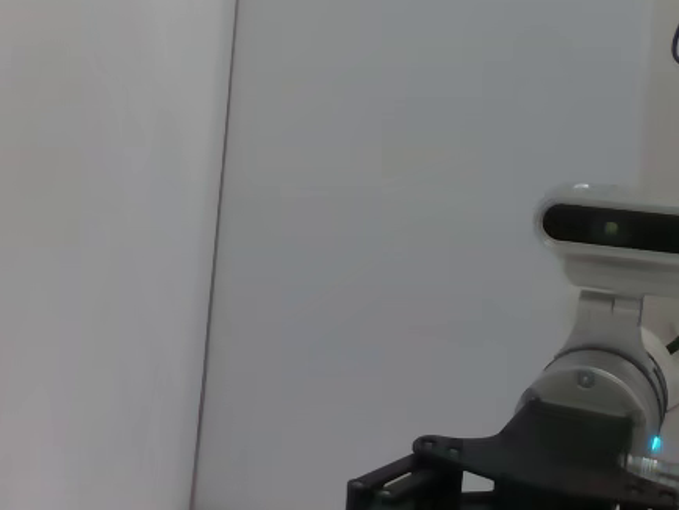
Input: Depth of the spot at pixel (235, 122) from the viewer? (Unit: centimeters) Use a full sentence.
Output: Looking through the camera, the spot at pixel (235, 122) is about 83.5 cm away.
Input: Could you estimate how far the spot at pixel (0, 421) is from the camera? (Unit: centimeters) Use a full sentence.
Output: From the lens, the spot at pixel (0, 421) is about 60.7 cm away.
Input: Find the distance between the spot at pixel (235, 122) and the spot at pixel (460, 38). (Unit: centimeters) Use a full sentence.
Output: A straight line from the spot at pixel (235, 122) to the spot at pixel (460, 38) would be 20.9 cm long.
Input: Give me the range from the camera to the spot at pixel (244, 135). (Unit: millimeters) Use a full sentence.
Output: The distance between the lens and the spot at pixel (244, 135) is 834 mm.
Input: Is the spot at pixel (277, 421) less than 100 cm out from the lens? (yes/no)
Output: Yes.
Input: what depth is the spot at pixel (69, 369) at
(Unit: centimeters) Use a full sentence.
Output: The distance from the camera to the spot at pixel (69, 369) is 66.8 cm.
